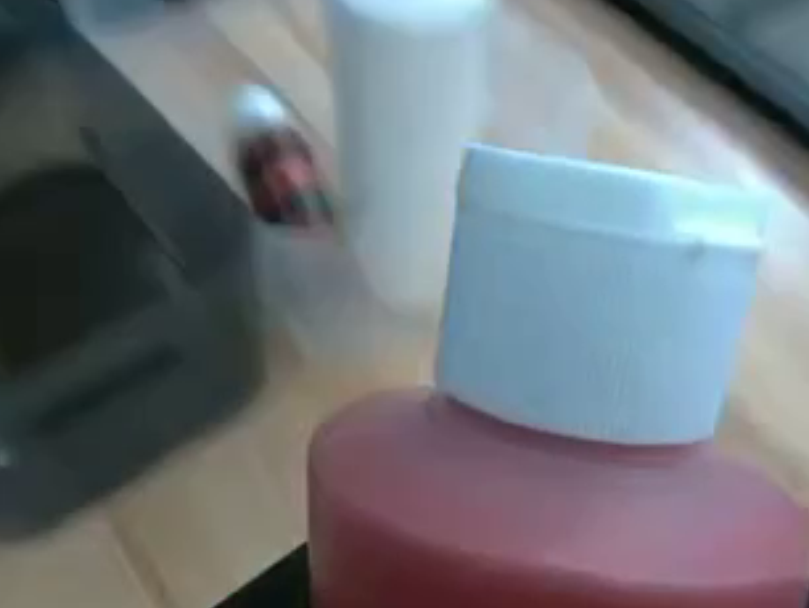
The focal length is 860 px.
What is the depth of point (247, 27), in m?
0.466
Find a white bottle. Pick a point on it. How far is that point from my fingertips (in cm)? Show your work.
Where the fingertips would meet: at (539, 570), depth ≈ 10.9 cm
White bottle: at (416, 109), depth ≈ 29.8 cm
Forward = object depth − fingertip depth = 29.8 − 10.9 = 18.9 cm
Right of the fingertips ≈ -2.4 cm
Down from the fingertips ≈ -12.8 cm
Distance = √(forward² + right² + down²) = √(18.9² + (-2.4)² + (-12.8)²) = 23.0 cm
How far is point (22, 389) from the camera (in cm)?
24.9
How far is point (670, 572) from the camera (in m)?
0.064
